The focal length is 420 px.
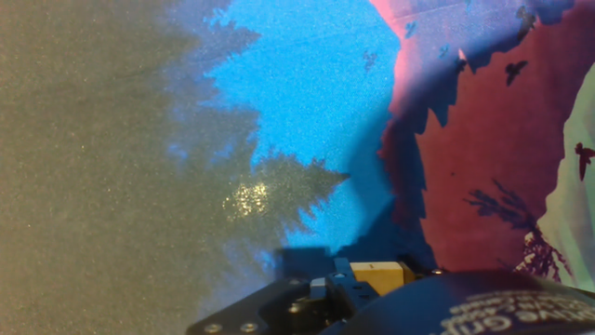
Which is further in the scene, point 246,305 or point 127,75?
point 127,75

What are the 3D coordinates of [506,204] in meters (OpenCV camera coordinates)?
(0.108, 0.019, 0.226)

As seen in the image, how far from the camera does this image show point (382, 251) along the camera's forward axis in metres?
0.23

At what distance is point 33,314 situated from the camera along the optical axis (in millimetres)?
226

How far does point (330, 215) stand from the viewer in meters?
0.23

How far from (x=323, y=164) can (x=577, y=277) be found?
0.486 ft

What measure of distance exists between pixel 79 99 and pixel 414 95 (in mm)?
180

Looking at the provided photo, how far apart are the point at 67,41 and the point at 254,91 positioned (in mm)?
103

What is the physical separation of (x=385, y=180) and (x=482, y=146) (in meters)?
0.06

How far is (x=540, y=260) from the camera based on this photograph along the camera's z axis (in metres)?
0.23

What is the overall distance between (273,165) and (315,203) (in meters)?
0.03

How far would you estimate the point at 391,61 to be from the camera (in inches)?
8.91

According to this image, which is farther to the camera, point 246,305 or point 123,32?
point 123,32

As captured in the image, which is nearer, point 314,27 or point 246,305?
point 246,305

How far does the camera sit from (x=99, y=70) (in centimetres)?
22.7

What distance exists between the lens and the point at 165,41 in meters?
0.23

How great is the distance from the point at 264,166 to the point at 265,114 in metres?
0.03

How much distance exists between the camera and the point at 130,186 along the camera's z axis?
227mm

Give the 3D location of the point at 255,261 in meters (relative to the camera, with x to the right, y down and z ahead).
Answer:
(-0.026, 0.050, 0.227)

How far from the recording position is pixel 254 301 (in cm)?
12.0

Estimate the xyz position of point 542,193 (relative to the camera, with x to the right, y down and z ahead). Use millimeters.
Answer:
(127, 13, 225)
